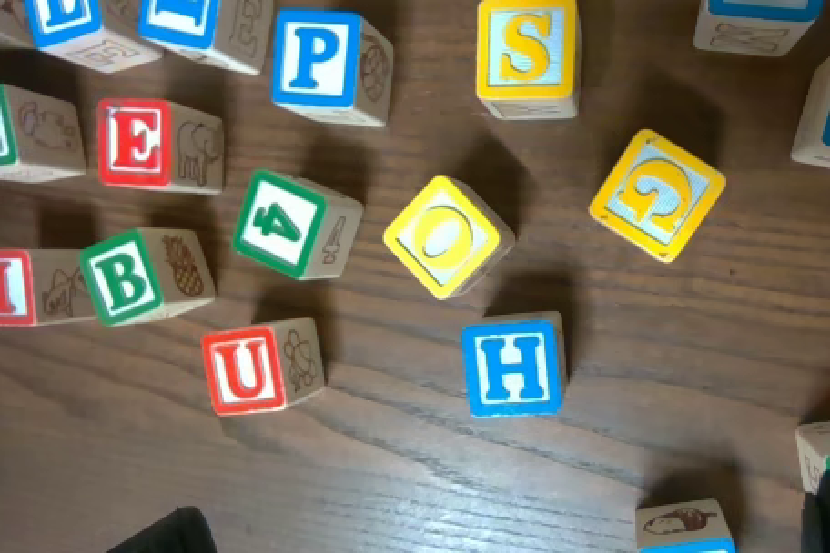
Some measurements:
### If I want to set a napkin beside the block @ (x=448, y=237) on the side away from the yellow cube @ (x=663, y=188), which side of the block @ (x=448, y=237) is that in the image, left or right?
Left.

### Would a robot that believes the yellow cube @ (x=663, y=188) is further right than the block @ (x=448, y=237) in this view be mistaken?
No.

